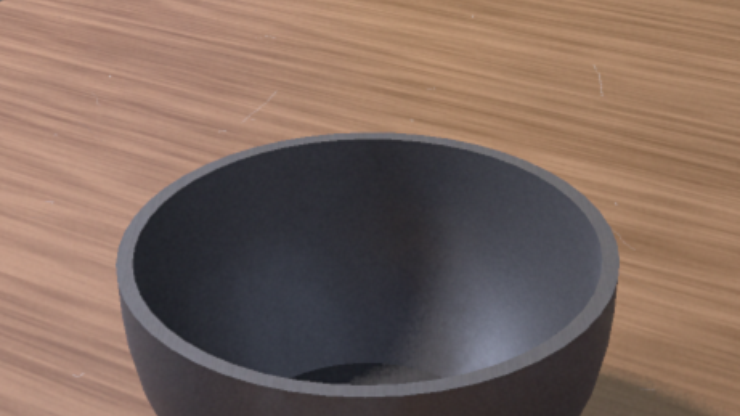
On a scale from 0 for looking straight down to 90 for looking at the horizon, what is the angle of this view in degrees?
60 deg.

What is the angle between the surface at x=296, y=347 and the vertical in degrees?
40 deg.

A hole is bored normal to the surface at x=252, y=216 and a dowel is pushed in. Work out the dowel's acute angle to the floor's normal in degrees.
83 deg.

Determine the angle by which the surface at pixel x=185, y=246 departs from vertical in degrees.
6 deg.

